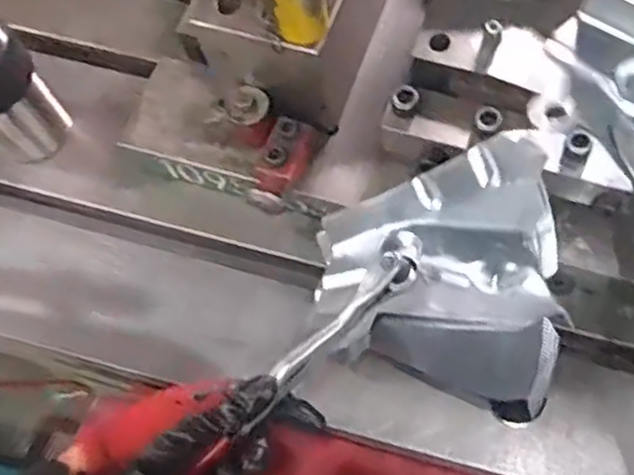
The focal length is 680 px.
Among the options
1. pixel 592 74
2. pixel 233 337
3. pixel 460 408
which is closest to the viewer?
pixel 592 74

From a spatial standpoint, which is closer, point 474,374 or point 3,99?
point 474,374

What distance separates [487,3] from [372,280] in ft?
0.944

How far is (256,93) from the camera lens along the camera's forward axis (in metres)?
0.623

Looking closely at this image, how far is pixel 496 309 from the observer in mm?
479

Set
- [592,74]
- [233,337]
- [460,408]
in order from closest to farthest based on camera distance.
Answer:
[592,74] → [460,408] → [233,337]

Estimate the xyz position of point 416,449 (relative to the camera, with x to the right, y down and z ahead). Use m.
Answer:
(0.089, 0.187, 0.574)

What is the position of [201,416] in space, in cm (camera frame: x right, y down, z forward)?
(-7.2, 11.9, 45.7)

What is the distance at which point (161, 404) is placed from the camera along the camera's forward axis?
474mm

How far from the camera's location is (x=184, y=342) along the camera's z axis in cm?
64.7

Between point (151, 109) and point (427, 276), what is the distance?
1.068 ft

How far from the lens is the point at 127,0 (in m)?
0.769

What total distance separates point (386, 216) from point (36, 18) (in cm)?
44.4

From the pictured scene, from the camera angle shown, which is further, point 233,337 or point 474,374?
point 233,337

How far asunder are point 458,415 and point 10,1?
24.29 inches

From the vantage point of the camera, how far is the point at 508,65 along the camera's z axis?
0.582m

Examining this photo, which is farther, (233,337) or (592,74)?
(233,337)

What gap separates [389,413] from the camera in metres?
0.584

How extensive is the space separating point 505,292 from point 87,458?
0.984 feet

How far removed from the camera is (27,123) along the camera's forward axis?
28.02 inches

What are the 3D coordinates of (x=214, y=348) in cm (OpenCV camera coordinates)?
(-8.8, 10.4, 63.7)

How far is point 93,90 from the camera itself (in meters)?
0.734

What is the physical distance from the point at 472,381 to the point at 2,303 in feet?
1.489
